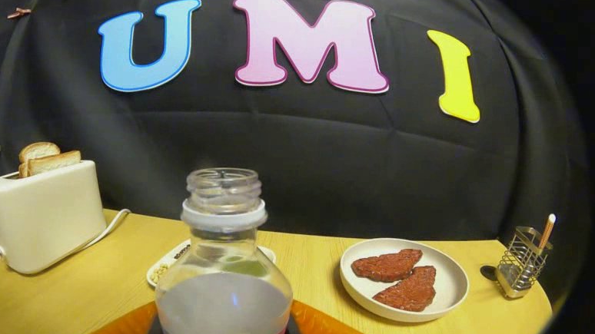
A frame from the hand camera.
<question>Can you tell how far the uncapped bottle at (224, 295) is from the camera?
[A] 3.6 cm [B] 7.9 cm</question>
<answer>B</answer>
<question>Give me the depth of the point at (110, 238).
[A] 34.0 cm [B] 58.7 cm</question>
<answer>A</answer>
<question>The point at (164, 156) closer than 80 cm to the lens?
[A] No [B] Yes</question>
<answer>B</answer>
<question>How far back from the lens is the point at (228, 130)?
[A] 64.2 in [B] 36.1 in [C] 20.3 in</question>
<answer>C</answer>
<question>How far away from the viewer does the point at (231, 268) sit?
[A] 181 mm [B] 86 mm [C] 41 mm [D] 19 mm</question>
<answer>B</answer>
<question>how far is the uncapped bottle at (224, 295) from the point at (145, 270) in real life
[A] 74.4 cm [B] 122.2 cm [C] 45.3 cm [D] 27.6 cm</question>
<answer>D</answer>
